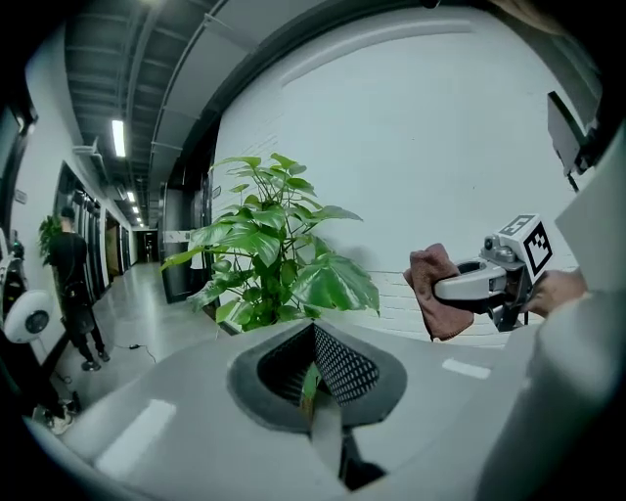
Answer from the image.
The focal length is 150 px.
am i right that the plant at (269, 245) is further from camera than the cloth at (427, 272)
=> yep
